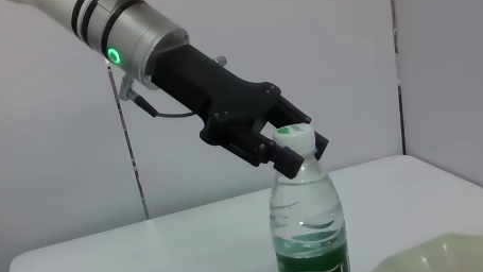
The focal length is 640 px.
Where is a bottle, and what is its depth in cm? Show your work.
Position in the image: (307, 215)
Opposite edges: (273, 239), (346, 230)
Size in the image = √((346 − 273)² + (239 − 230)²) = 74 px
Actual size ≈ 5.8 cm
Depth = focal length × actual size ÷ size in the image = 640 × 5.8 ÷ 74 = 50.2 cm
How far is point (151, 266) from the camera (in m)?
0.782
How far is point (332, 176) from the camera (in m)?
0.945
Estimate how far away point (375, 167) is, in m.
0.947
